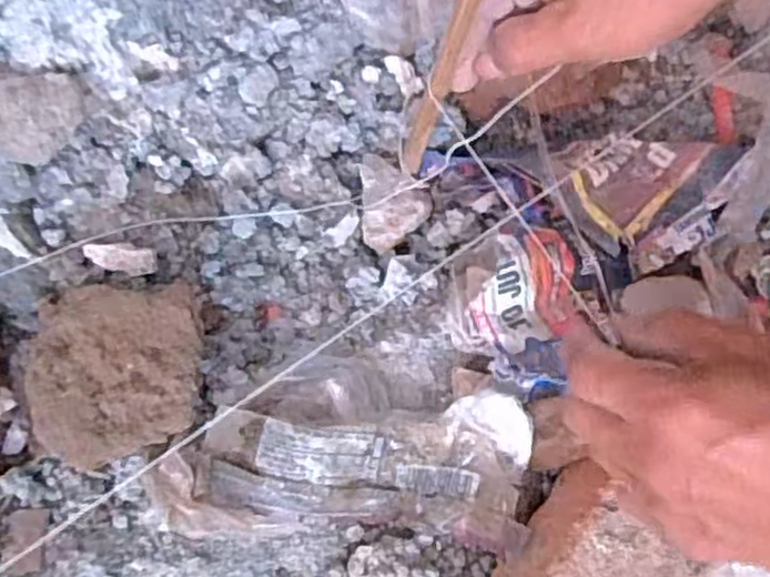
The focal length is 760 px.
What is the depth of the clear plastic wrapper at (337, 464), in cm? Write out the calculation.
Opposite edges: (150, 471), (520, 483)
Actual size ≈ 17.2 cm
Size in the image = √((520 - 150)² + (483 - 471)²) = 370 px
Distance from the camera = focal length · actual size / size in the image = 760 · 17.2 / 370 = 35.3 cm
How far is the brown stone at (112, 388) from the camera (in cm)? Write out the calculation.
Opposite edges: (98, 284), (98, 469)
Actual size ≈ 8.6 cm
Size in the image = 469 - 284 = 185 px
Distance from the camera = focal length · actual size / size in the image = 760 · 8.6 / 185 = 35.3 cm
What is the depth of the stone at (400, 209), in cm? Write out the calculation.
Opposite edges: (379, 156), (379, 253)
Actual size ≈ 5.5 cm
Size in the image = 253 - 156 = 97 px
Distance from the camera = focal length · actual size / size in the image = 760 · 5.5 / 97 = 43.1 cm
